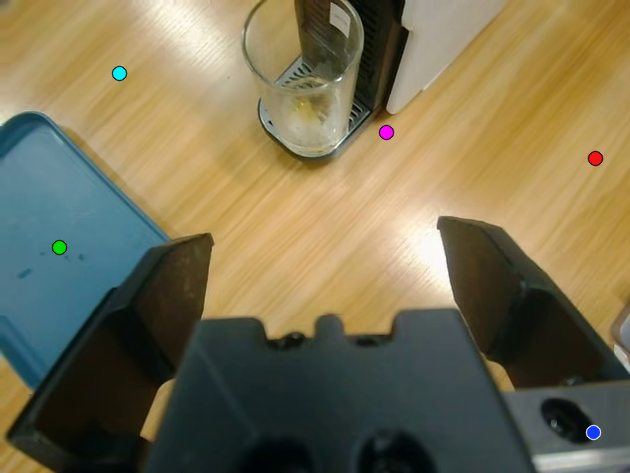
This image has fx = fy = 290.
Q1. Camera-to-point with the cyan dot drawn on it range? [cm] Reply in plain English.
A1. Roughly 28.8 centimetres from the viewpoint.

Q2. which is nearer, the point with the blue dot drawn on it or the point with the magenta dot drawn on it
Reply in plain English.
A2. The closer one is the point with the blue dot drawn on it.

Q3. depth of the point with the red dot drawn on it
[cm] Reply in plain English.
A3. It's about 27.4 centimetres away.

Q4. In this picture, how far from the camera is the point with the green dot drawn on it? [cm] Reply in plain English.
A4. About 26.4 centimetres.

